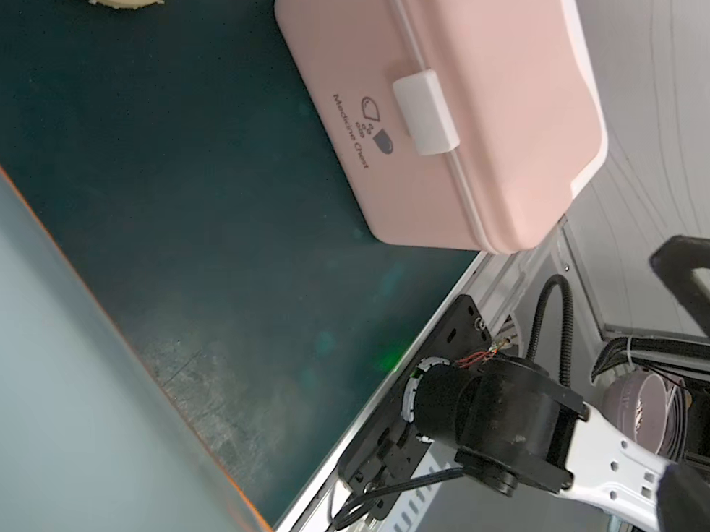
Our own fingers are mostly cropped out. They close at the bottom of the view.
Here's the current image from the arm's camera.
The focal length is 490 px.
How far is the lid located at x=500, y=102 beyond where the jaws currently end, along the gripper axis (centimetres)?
22.9 cm.
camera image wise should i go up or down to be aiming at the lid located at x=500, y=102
Up.
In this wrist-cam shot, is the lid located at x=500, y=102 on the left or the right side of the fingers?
Right.
